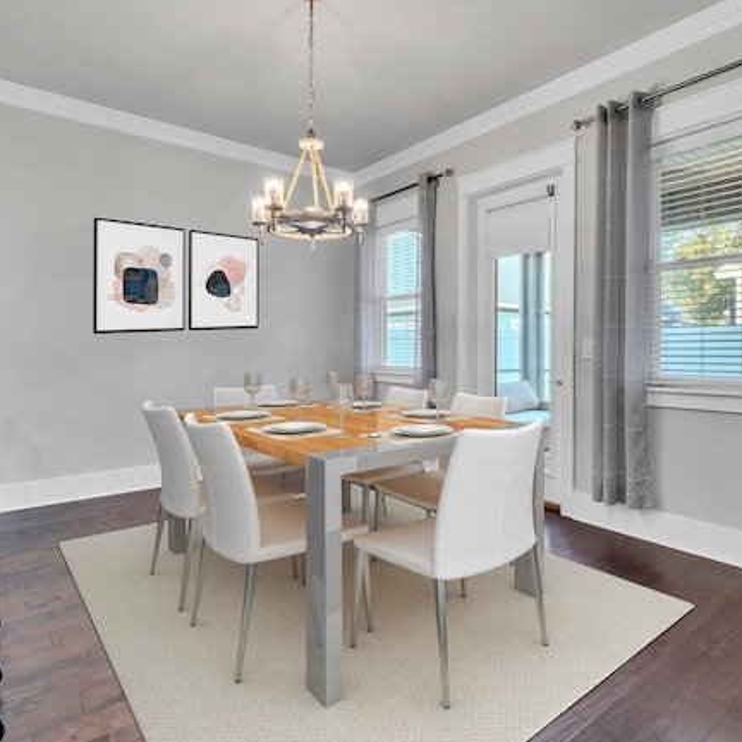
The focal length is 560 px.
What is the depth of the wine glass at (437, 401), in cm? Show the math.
Edge pixels: (438, 377), (436, 420)
Actual size: about 19.5 cm
Apparent size = sqrt((438 - 436)^2 + (420 - 377)^2) = 43 px
Depth = focal length * actual size / apparent size = 560 * 19.5 / 43 = 254.0 cm
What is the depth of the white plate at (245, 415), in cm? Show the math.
Edge pixels: (215, 417), (270, 414)
Actual size: about 26.2 cm
Apparent size = sqrt((270 - 215)^2 + (417 - 414)^2) = 55 px
Depth = focal length * actual size / apparent size = 560 * 26.2 / 55 = 266.8 cm
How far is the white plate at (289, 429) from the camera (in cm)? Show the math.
Edge pixels: (260, 429), (326, 426)
Actual size: about 27.2 cm
Apparent size = sqrt((326 - 260)^2 + (429 - 426)^2) = 66 px
Depth = focal length * actual size / apparent size = 560 * 27.2 / 66 = 230.8 cm
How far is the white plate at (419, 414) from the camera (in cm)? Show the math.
Edge pixels: (401, 412), (441, 415)
Actual size: about 19.5 cm
Apparent size = sqrt((441 - 401)^2 + (415 - 412)^2) = 40 px
Depth = focal length * actual size / apparent size = 560 * 19.5 / 40 = 273.0 cm
